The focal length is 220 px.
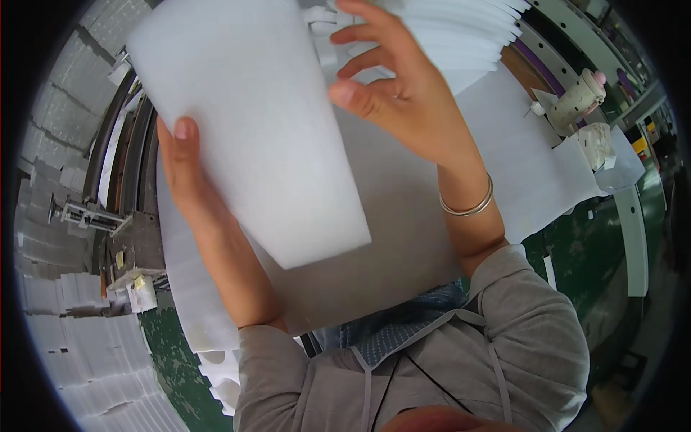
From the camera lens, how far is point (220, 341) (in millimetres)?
352

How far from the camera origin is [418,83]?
109mm

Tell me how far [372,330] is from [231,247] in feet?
1.02

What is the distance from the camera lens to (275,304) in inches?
11.97

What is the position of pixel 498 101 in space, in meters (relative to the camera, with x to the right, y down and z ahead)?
(0.339, -0.280, 0.373)

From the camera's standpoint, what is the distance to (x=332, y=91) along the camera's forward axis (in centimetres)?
10.7

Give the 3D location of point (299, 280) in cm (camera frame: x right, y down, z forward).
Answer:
(-7.9, 8.8, 32.2)

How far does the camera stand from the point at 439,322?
0.774 ft

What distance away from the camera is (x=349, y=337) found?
410mm

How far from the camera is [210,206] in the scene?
0.444 ft

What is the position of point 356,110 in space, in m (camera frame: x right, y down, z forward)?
(0.003, -0.064, 0.114)

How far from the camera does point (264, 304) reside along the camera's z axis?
0.27 m

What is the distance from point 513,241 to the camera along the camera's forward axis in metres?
0.33
